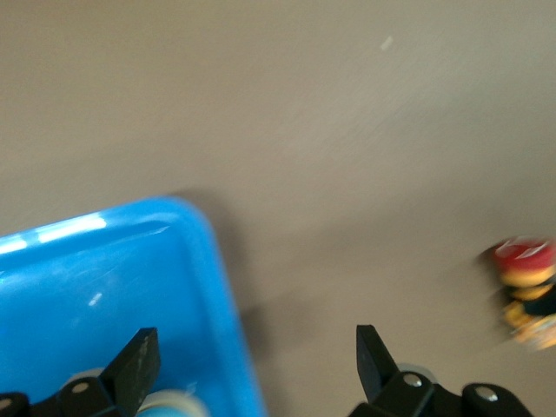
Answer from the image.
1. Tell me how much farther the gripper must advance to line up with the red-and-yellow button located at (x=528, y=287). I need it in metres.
0.083
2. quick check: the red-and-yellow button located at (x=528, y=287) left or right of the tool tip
right
